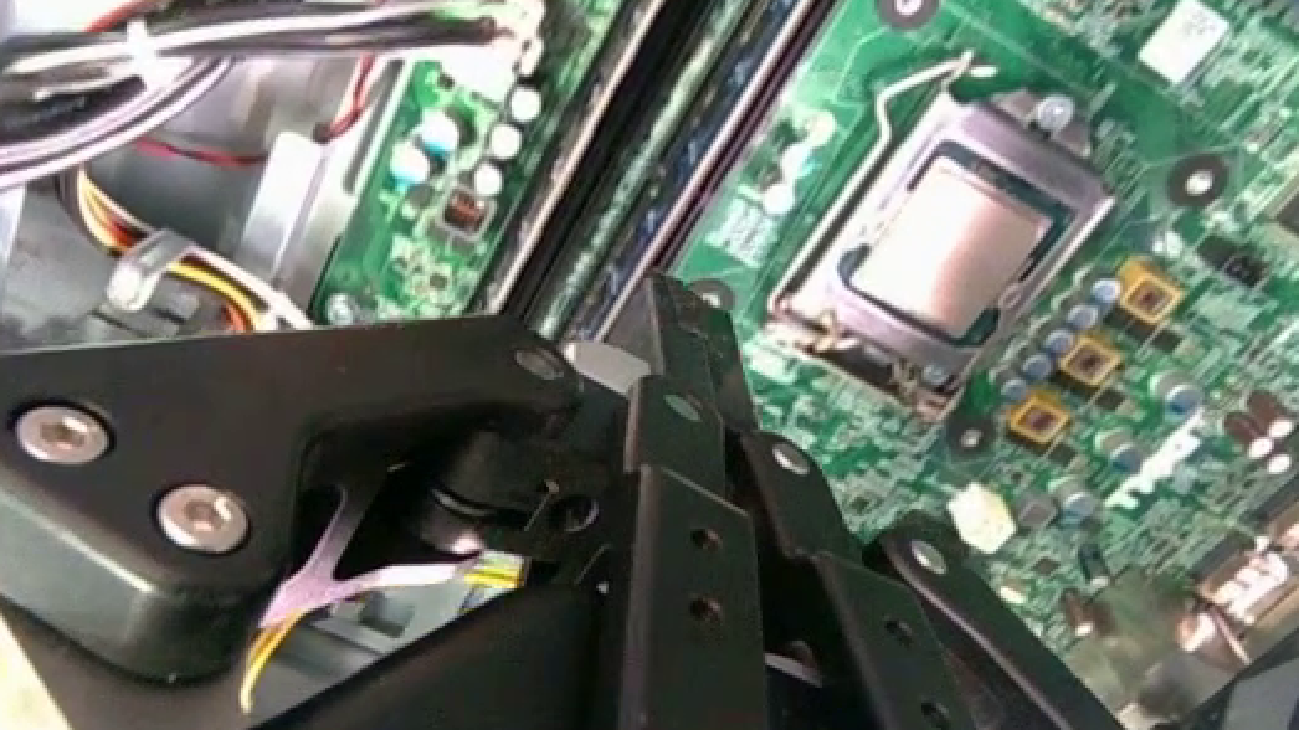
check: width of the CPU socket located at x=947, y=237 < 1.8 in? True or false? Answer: False.
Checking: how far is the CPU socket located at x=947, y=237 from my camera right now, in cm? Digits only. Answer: 21.0
